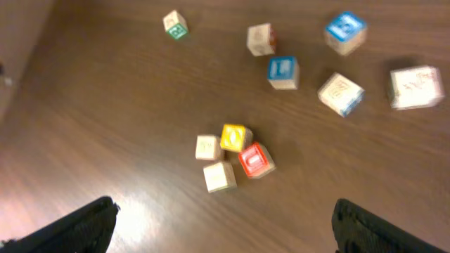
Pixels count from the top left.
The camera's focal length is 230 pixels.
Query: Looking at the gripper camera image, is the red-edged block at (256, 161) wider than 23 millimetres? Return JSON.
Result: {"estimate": true}
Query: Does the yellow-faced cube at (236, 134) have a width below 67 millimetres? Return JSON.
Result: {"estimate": true}
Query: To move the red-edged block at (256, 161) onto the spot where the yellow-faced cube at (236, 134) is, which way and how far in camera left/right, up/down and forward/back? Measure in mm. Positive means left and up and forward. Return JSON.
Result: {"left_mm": 23, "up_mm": 32, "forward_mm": 21}
